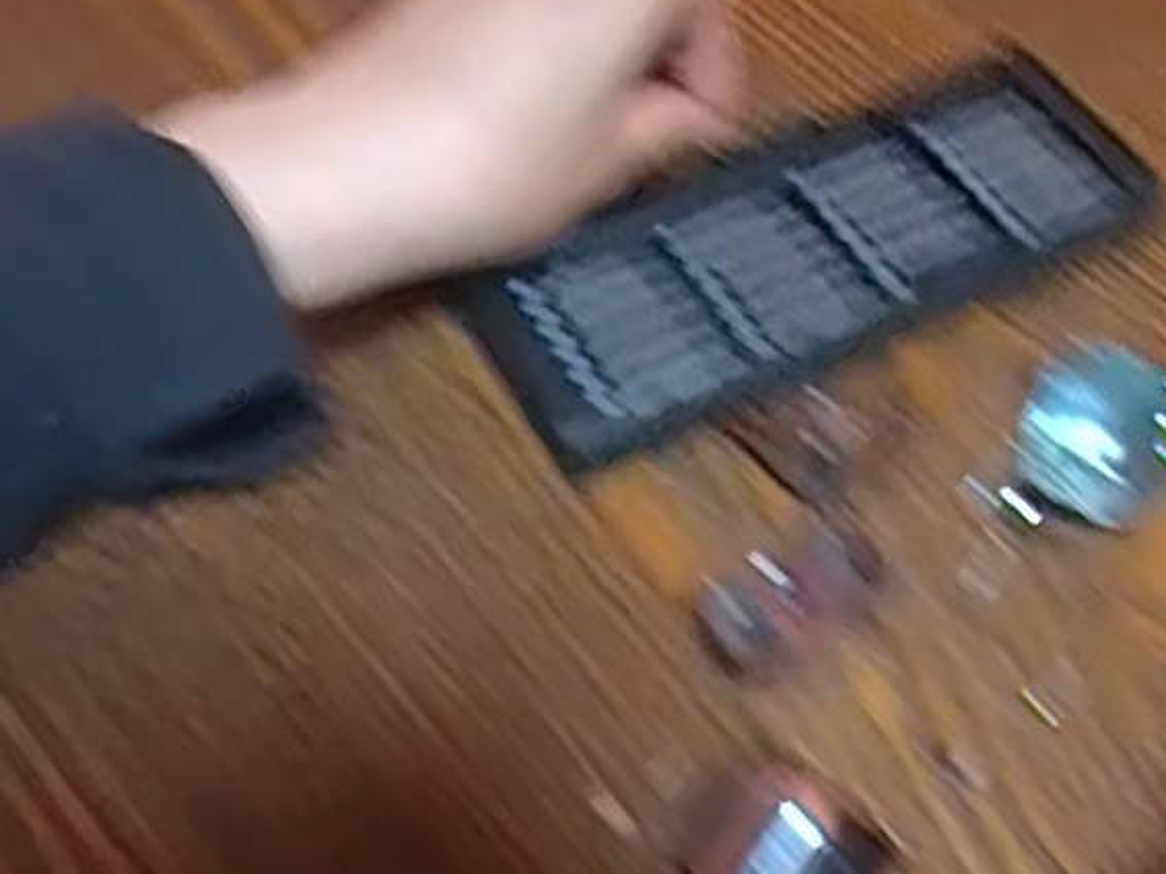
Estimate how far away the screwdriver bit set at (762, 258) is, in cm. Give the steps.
Edge pixels: (510, 390), (1102, 121)
Actual span ≈ 14.3 cm
Span in pixels = √((1102 − 510)² + (390 − 121)²) = 650 px
Focal length ≈ 1550 px
Depth = focal length × actual span ÷ span in pixels = 1550 × 14.3 ÷ 650 = 34.1 cm
